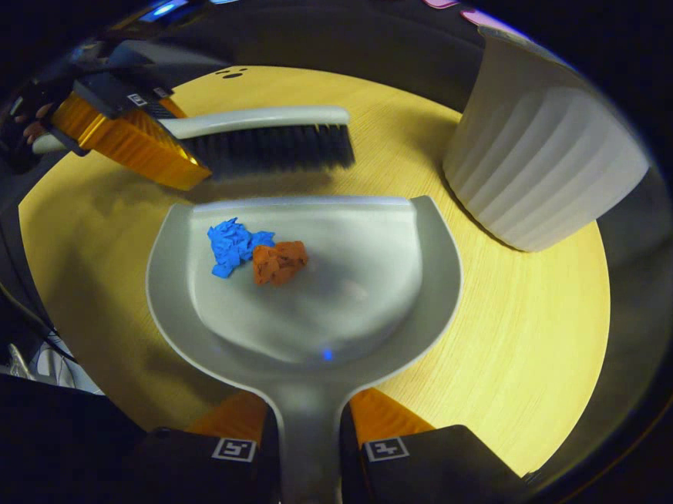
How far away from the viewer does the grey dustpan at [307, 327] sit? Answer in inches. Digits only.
6.2
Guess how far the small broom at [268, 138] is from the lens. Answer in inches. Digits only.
5.5
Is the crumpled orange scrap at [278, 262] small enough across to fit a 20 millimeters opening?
Nope.
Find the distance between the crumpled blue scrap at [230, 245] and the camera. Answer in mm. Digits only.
175
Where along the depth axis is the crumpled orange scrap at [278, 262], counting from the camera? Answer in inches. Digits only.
6.7
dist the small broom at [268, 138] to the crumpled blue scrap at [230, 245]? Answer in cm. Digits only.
9.1
